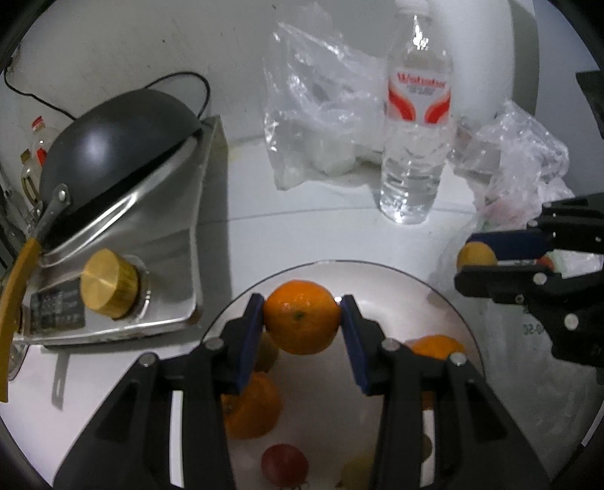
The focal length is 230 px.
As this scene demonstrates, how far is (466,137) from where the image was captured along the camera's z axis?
0.805 feet

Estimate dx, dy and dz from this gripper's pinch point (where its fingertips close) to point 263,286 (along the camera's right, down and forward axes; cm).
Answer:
(-2.5, -0.6, 2.4)

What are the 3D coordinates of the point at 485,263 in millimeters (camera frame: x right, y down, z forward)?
(97, 10, 92)

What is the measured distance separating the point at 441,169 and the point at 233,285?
0.734ft

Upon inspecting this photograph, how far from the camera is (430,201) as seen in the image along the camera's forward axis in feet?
0.690

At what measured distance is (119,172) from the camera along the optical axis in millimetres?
178

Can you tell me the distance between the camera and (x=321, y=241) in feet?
0.731

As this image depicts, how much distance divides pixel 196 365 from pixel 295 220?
0.655 feet

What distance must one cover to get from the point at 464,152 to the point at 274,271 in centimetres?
31.5

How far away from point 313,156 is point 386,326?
0.216 meters

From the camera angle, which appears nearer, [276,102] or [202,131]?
[276,102]

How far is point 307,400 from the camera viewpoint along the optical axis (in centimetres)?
11.8

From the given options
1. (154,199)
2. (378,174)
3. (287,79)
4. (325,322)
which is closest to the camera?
(325,322)

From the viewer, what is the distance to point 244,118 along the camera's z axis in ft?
1.412

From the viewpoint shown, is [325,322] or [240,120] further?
[240,120]

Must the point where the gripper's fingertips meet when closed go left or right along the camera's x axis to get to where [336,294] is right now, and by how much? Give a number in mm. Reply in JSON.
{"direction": "right", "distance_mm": 25}

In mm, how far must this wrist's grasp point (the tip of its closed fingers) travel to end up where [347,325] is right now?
39

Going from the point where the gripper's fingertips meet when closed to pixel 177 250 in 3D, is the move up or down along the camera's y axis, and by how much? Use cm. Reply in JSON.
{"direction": "up", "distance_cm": 3.0}

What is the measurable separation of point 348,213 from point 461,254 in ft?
0.501

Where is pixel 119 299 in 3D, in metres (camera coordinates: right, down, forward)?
(-0.099, 0.030, 0.095)

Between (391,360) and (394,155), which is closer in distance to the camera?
(391,360)

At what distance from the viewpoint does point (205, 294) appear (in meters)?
0.192

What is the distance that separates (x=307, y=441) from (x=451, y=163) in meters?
0.400

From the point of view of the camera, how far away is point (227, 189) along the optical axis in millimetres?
317

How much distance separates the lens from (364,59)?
15.5 cm

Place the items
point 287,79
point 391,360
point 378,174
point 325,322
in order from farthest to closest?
point 378,174
point 287,79
point 325,322
point 391,360

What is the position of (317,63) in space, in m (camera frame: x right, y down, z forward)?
(0.017, -0.181, 0.180)
